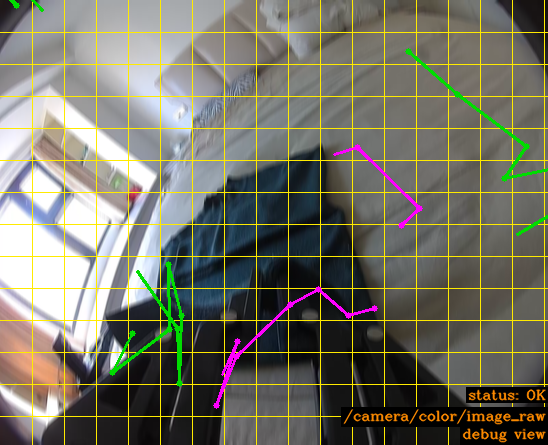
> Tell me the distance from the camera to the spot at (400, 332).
16.3 centimetres
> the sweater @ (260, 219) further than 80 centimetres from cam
Nope
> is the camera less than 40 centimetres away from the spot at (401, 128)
Yep
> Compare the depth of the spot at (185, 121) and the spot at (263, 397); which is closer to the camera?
The spot at (263, 397)
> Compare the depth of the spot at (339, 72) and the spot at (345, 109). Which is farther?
The spot at (339, 72)
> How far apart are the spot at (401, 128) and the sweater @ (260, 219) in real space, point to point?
30.1 centimetres
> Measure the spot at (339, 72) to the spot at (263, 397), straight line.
79.6 centimetres
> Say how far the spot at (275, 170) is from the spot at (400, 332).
38.0 centimetres
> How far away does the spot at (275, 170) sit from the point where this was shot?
44.6 centimetres
